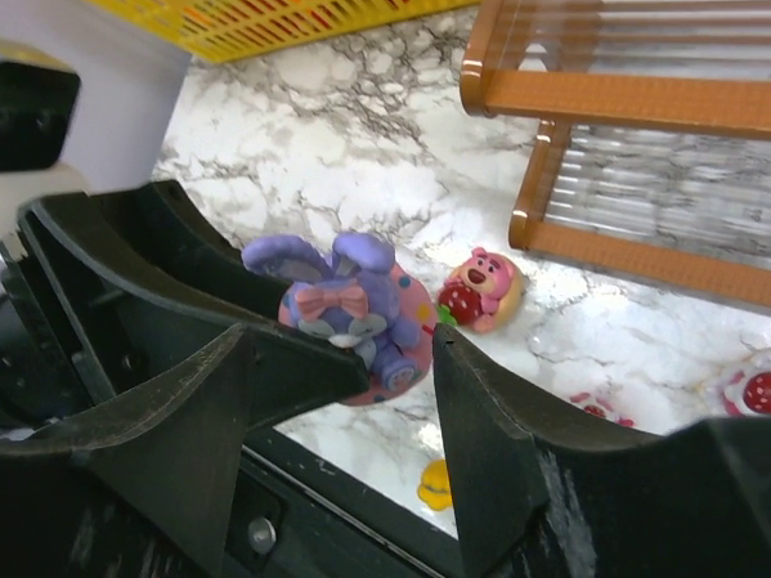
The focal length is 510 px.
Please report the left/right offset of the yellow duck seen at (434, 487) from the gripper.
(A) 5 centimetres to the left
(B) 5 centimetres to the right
B
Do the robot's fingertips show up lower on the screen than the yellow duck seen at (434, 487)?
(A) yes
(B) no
B
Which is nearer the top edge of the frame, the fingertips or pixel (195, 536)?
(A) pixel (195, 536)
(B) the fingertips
B
